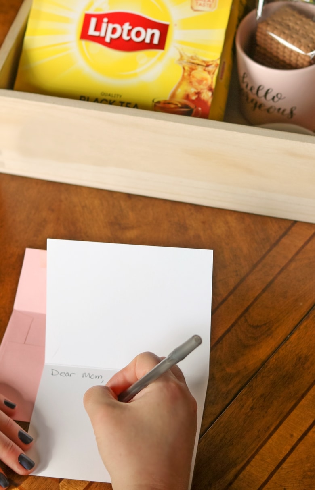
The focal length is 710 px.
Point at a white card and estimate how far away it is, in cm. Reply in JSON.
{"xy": [112, 335], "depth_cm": 63.3}
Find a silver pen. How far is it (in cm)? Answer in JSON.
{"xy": [161, 367], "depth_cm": 54.8}
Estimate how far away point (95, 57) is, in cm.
65.0
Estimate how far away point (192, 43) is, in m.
0.647
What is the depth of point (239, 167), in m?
0.618
